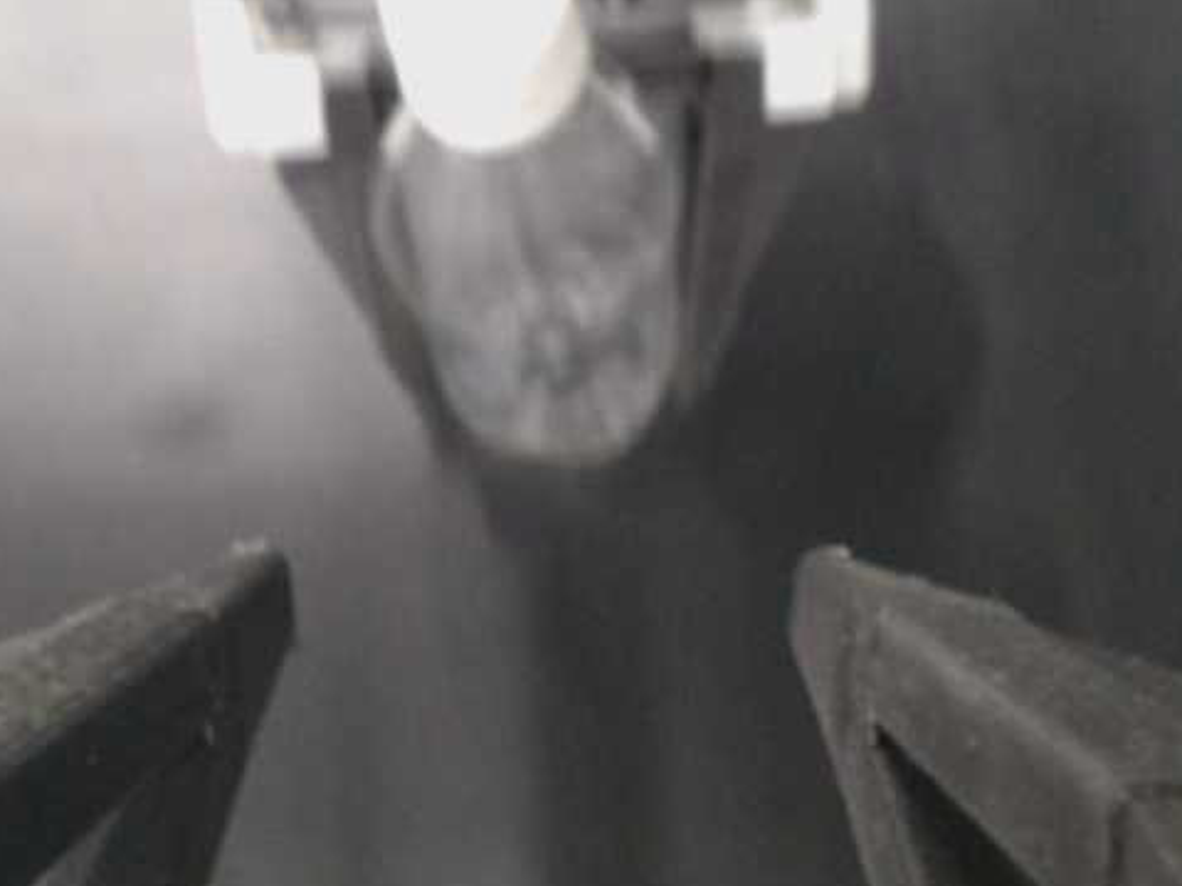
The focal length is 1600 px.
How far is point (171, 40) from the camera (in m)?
0.475
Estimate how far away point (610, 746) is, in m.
0.421
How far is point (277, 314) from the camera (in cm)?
45.5
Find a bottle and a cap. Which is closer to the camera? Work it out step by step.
Bottle: at (541, 287), depth ≈ 32.4 cm
Cap: at (472, 20), depth ≈ 25.1 cm
Comparison: 25.1 < 32.4
Closer: cap
